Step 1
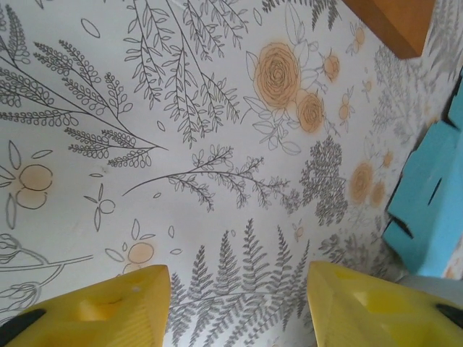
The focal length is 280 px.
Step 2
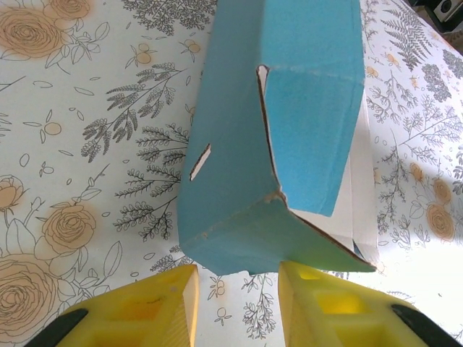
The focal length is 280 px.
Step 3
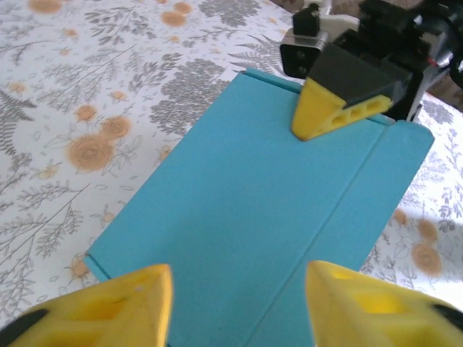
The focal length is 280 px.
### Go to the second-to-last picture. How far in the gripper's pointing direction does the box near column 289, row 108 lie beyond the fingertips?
8 millimeters.

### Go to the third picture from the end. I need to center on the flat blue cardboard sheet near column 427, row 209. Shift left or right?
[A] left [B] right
[B]

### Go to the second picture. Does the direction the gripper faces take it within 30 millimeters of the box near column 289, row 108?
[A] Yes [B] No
[B]

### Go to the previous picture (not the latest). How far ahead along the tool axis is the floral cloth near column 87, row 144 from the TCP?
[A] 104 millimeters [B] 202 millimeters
[A]

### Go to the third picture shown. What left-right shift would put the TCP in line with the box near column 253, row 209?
10 millimeters right.

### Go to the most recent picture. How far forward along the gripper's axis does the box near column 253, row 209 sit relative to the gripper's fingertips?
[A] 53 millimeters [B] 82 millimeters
[B]

